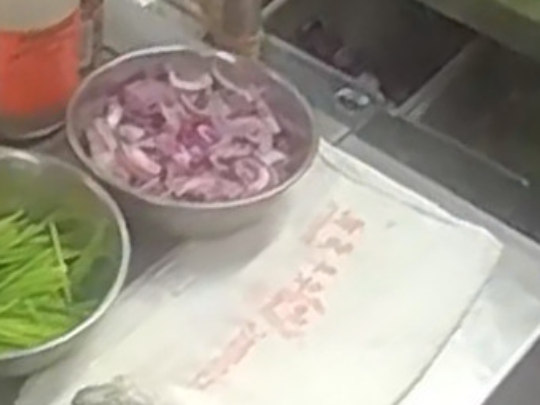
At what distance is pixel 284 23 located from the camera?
5.972ft

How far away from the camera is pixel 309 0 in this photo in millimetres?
1776

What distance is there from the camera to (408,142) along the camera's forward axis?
1.603 meters

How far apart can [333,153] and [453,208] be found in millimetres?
93

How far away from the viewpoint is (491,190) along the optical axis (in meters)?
1.576

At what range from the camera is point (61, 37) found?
2.646 feet

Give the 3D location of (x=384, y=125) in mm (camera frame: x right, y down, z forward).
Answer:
(151, -103, 1609)

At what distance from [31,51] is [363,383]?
0.310 metres

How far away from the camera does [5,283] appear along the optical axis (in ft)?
2.372

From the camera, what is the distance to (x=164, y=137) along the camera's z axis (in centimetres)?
81.4

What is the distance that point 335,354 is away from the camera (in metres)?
0.765

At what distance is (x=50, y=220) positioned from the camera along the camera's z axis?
786 millimetres

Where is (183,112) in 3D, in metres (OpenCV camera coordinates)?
(-0.060, -0.063, 0.837)

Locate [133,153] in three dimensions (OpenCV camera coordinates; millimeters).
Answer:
(-90, -32, 789)

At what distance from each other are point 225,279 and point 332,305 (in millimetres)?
72

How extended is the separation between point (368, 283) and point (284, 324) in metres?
0.069
